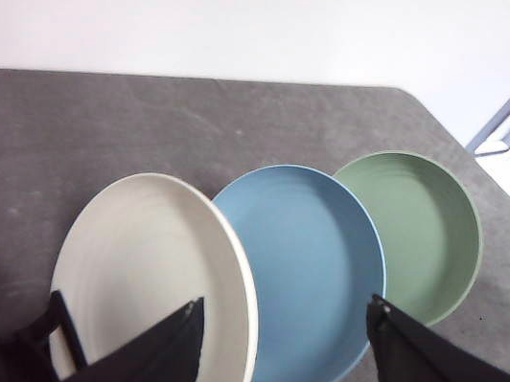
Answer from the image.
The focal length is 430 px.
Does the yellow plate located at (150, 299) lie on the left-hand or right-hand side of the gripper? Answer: The answer is left.
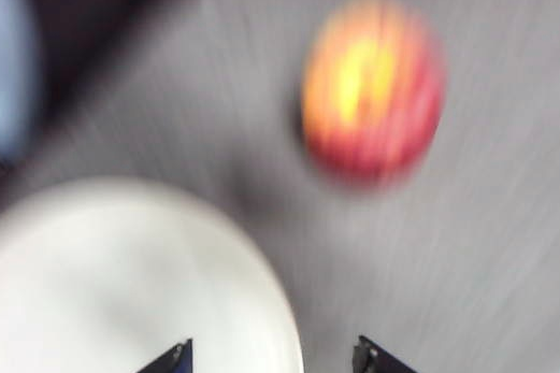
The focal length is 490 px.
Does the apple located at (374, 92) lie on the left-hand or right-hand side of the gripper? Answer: The answer is right.
